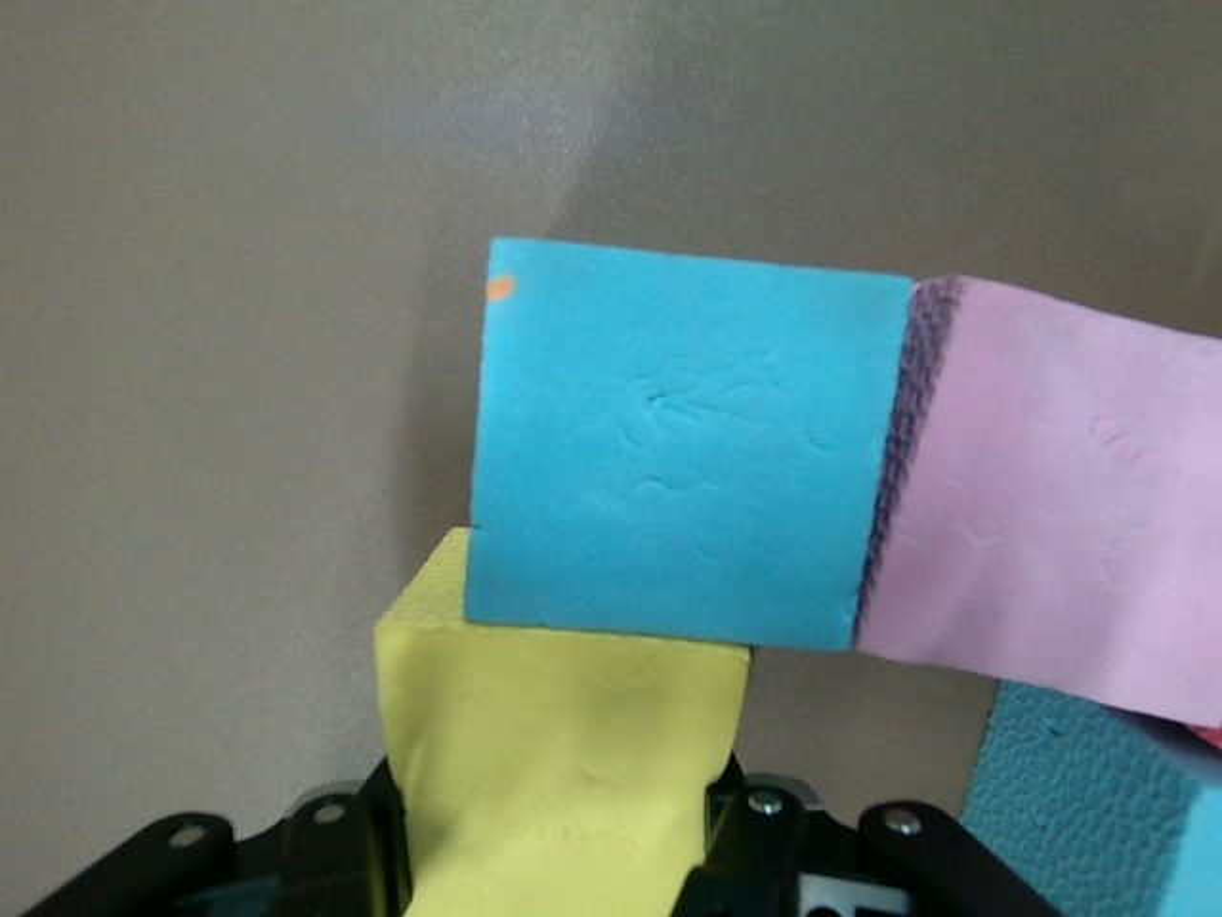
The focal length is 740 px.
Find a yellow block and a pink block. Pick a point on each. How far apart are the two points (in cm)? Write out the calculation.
Yellow block: at (554, 755), depth ≈ 11.5 cm
Pink block: at (1051, 554), depth ≈ 10.9 cm
Difference in the image plane ≈ 8.1 cm
Depth difference = 11.5 - 10.9 = 0.6 cm
Total distance = √(difference in the image plane² + depth difference²) = √(8.1² + 0.6²) = 8.1 cm
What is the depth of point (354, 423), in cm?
16.9
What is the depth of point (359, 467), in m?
0.171
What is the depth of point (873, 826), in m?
0.108
